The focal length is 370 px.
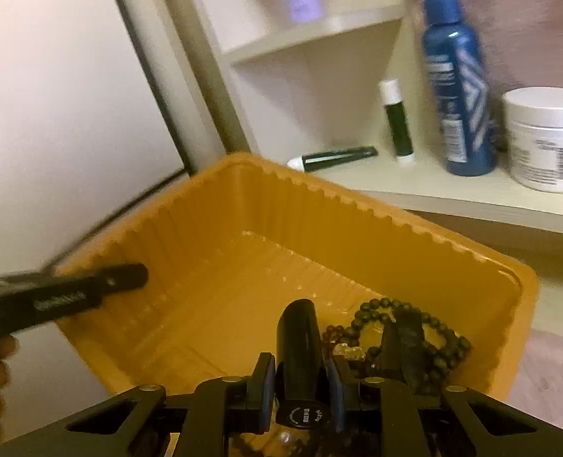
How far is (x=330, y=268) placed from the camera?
1.000 ft

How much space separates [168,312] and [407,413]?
0.242 meters

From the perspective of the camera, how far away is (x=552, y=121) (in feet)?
0.566

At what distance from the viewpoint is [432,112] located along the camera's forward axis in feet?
0.951

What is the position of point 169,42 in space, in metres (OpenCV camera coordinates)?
(-0.147, -0.247, 0.431)

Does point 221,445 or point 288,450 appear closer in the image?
point 221,445

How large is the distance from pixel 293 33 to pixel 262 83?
0.305 ft

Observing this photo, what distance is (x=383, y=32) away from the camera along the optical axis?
0.280m

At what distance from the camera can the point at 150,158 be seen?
1.661 ft

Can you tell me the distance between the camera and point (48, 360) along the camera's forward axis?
43.5cm

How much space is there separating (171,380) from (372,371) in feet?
0.447

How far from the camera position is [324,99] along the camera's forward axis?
0.365 meters

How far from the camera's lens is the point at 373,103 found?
1.079 ft

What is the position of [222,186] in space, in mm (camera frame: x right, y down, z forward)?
(-52, -37, 324)

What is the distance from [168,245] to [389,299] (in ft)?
0.586

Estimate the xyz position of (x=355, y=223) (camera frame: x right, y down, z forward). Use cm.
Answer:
(5.5, -0.4, 27.6)

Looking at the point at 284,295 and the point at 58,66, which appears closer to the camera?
the point at 284,295

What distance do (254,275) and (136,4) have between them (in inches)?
16.31

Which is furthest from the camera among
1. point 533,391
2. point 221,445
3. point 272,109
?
point 272,109

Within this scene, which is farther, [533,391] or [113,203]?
[113,203]

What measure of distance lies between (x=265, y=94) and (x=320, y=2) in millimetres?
103

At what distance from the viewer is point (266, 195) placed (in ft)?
1.060

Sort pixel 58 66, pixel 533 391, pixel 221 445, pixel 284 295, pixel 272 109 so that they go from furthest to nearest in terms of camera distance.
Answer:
pixel 58 66
pixel 272 109
pixel 284 295
pixel 533 391
pixel 221 445
